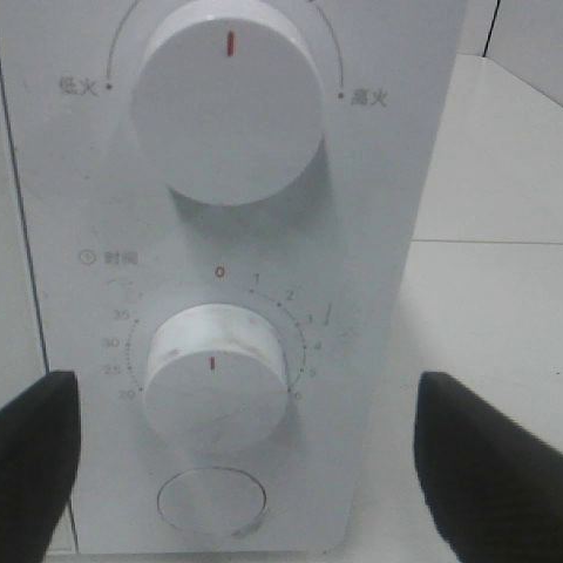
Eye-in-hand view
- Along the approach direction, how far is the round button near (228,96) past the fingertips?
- About 1.1 cm, forward only.
